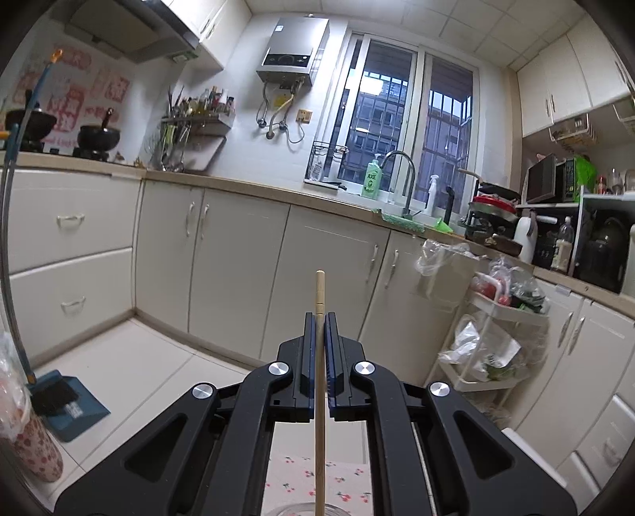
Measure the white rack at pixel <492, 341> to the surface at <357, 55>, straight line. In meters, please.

2.023 m

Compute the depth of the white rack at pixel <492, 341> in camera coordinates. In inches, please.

25.4 in

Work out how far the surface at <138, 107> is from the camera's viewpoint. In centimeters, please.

112.1 cm

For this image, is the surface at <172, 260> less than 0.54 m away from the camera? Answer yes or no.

No

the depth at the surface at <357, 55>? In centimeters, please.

138.6 cm

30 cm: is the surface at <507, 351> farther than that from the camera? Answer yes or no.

Yes

